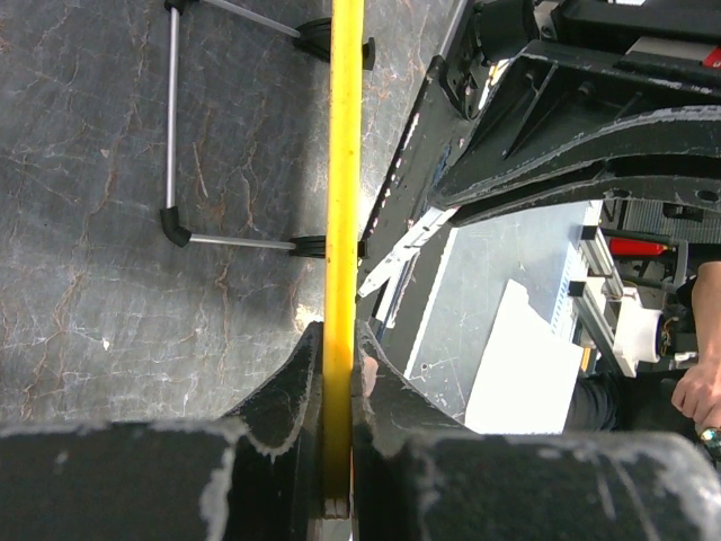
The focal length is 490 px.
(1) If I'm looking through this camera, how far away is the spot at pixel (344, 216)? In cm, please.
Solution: 10.2 centimeters
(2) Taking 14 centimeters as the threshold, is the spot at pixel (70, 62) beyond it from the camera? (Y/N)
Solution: Y
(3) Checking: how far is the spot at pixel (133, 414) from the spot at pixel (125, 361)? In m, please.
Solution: 0.033 meters
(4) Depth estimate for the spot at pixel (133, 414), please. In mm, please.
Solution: 281 millimeters
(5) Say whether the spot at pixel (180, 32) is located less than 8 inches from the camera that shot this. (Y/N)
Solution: N
